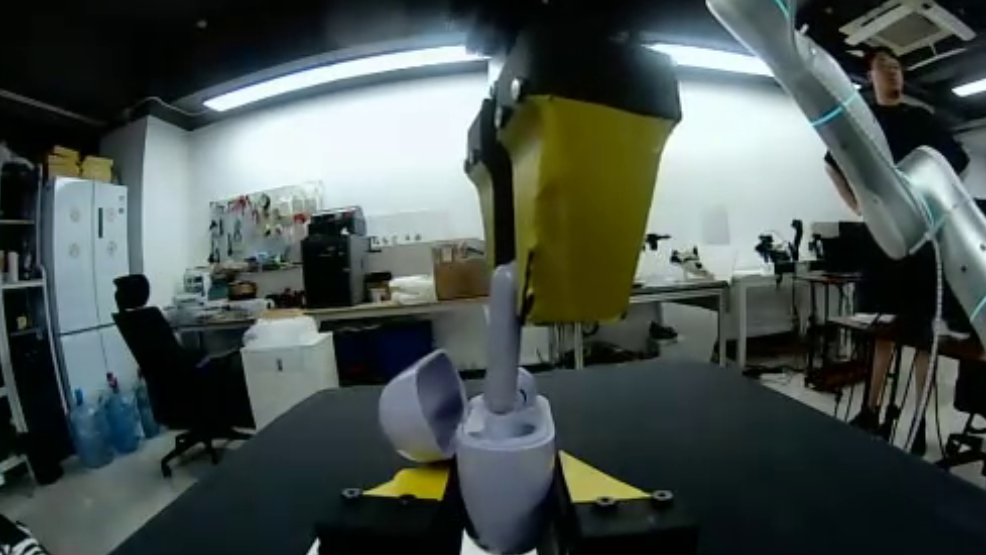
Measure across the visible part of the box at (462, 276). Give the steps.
True size: about 32.0 cm
Edges: (460, 242), (464, 297)
Apparent size = sqrt((464 - 460)^2 + (297 - 242)^2) = 55 px
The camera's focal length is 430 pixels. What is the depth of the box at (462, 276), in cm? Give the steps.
Distance from the camera = focal length * true size / apparent size = 430 * 32.0 / 55 = 250.2 cm
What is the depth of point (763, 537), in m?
0.22
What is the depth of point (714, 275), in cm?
244.0
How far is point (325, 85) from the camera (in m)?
3.02
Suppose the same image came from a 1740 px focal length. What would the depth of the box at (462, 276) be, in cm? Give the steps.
Distance from the camera = focal length * true size / apparent size = 1740 * 32.0 / 55 = 1012.4 cm
